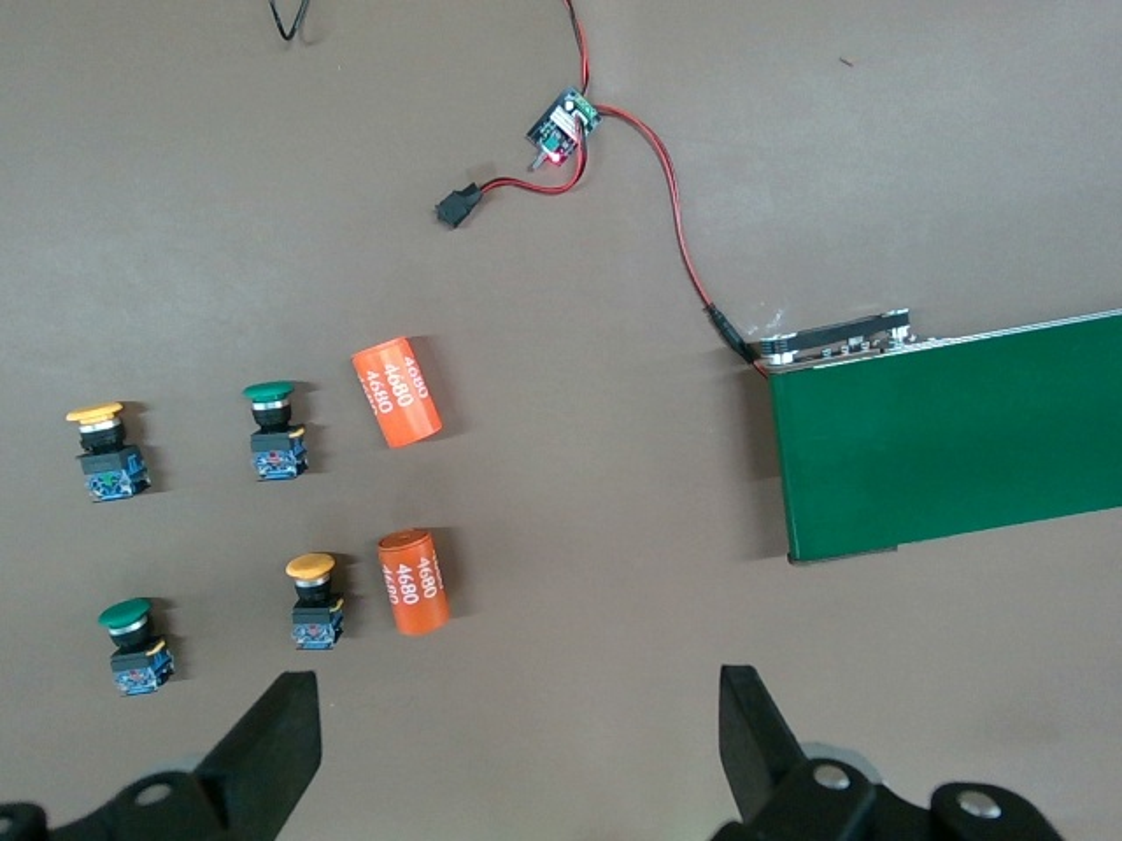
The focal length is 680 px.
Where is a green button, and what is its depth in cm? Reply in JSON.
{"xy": [130, 612], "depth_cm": 58.6}
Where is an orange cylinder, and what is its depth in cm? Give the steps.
Pixel: (391, 377)
Edges: (378, 346), (416, 440)
Apparent size = sqrt((416 - 378)^2 + (440 - 346)^2) = 101 px
True size: about 7.9 cm
Distance = focal length * true size / apparent size = 680 * 7.9 / 101 = 53.2 cm
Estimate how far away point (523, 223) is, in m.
0.545
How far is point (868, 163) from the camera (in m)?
0.536
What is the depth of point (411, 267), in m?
0.552
